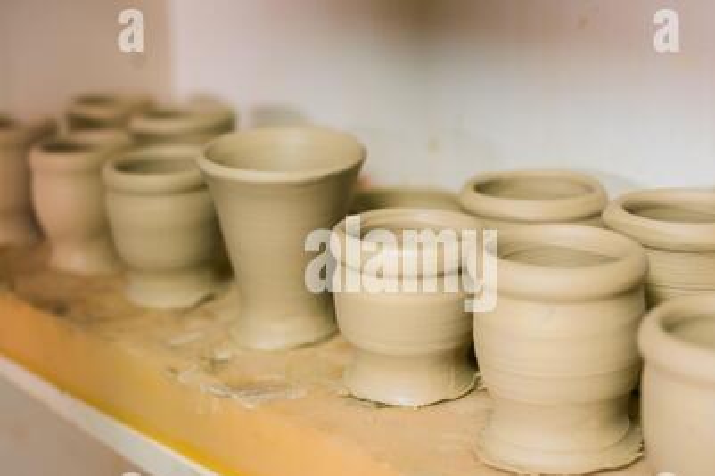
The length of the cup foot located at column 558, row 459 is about 3 inches.
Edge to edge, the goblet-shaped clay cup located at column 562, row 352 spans 3 inches.
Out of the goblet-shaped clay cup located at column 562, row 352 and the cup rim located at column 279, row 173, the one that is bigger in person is the goblet-shaped clay cup.
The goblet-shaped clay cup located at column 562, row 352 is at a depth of 26 inches.
